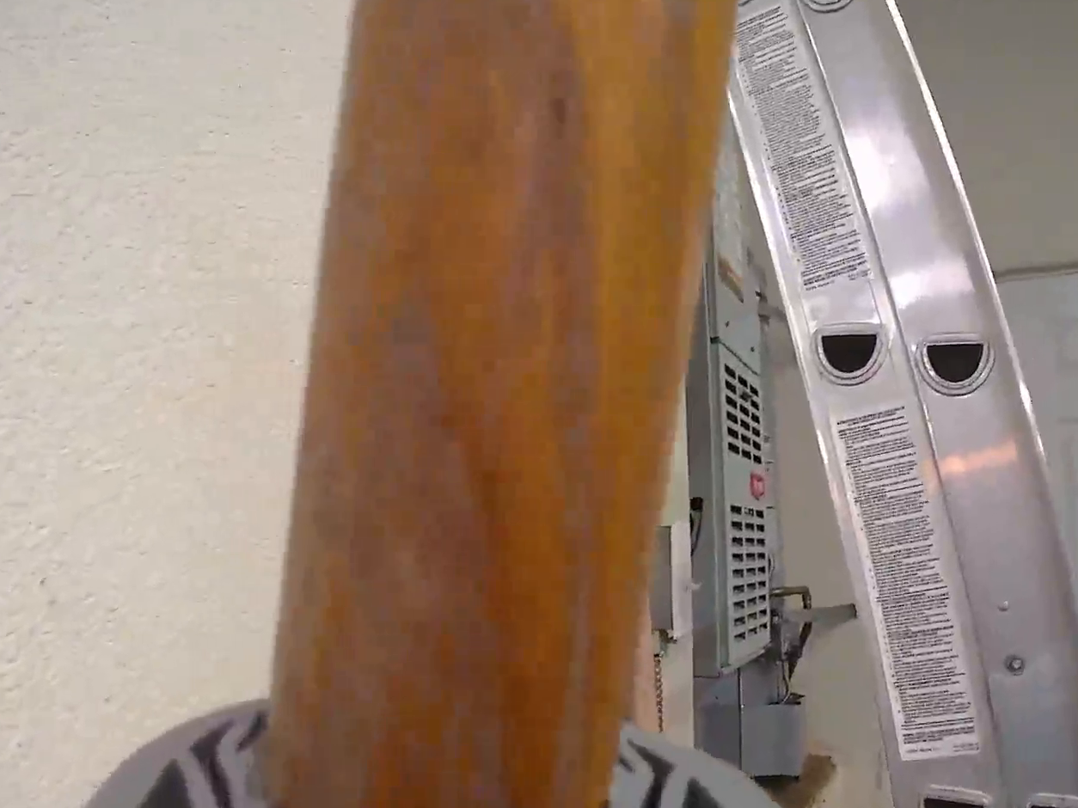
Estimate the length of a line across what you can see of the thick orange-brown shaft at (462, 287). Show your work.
Actual size ≈ 3.7 cm
Edge pixels: (320, 269), (690, 317)
Size in pixels = sqrt((690 - 320)^2 + (317 - 269)^2) = 373 px
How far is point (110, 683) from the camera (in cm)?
31.1
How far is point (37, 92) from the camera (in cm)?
29.1
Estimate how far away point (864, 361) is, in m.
0.540
